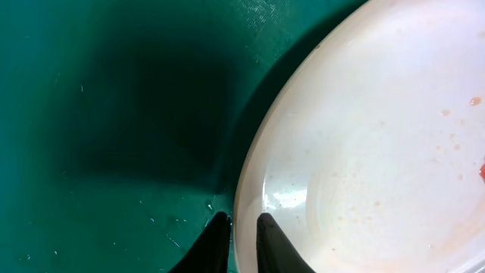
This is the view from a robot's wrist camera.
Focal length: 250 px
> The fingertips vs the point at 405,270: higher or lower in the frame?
Higher.
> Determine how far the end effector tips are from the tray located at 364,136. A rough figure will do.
6cm.
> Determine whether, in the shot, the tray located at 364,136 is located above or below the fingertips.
Above.
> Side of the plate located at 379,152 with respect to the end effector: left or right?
Right.
